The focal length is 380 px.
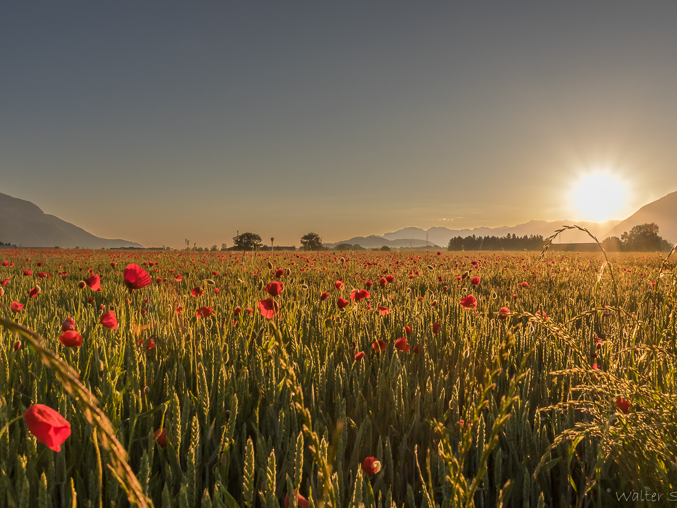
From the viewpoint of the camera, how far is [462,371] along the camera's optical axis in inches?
85.4

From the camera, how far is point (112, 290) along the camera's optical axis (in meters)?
4.62

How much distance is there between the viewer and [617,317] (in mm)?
3248

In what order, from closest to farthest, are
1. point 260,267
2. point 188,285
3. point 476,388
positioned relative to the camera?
point 476,388 → point 188,285 → point 260,267

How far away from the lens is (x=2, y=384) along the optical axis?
180cm

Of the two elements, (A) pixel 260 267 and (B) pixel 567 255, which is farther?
(B) pixel 567 255

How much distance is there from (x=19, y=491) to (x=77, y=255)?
14206mm

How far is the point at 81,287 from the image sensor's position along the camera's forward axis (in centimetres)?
321

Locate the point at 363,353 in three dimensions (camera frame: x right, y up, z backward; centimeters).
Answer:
(14, -55, -213)

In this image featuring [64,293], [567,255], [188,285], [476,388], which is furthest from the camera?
[567,255]

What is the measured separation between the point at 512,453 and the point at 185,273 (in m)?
6.31

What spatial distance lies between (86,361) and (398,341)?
1.79m

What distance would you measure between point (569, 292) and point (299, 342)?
3.99 m

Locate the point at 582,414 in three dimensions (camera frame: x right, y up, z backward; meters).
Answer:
(1.15, -0.76, -1.78)

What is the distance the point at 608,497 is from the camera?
3.92 ft

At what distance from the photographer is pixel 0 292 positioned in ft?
8.89

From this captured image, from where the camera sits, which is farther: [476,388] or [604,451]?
[476,388]

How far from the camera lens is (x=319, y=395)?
1.78 m

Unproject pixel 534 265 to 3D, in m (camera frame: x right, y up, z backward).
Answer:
(3.45, -0.21, -6.65)

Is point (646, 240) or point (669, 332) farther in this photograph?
point (646, 240)

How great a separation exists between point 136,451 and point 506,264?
27.8 ft

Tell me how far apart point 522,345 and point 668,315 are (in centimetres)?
104

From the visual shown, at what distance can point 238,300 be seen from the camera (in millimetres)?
3996
